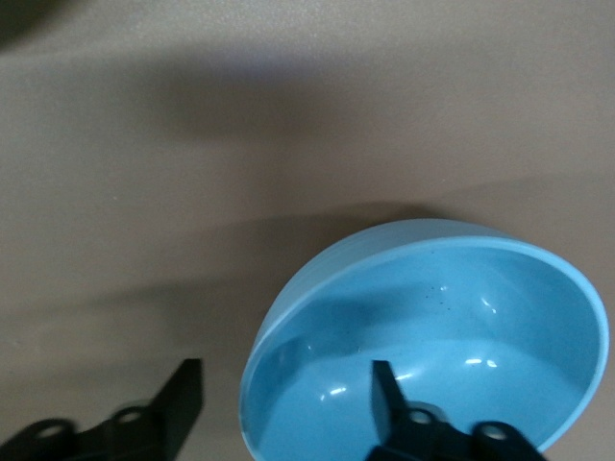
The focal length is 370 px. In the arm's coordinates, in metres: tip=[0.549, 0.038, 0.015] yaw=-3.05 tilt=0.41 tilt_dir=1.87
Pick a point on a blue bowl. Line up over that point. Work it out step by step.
Blue bowl: at (490, 328)
Where the gripper would land: (287, 375)
Gap right in the image ~ 0.094 m
Gap up in the image ~ 0.011 m
Image right, in the arm's axes = (cos(yaw), sin(yaw)) = (cos(-3.05), sin(-3.05)) = (-0.996, -0.091)
Image up, in the arm's axes = (-sin(yaw), cos(yaw)) = (0.091, -0.996)
Move = gap right * image right + gap up * image up = 0.094 * (-0.996, -0.091) + 0.011 * (0.091, -0.996) = (-0.093, -0.020) m
Target = tip + move = (0.549, 0.038) + (-0.093, -0.020) = (0.456, 0.018) m
Distance to move = sqrt((-0.093)**2 + (-0.020)**2) = 0.095 m
Lined up already (within 0.02 m)? 0.095 >= 0.02, so no
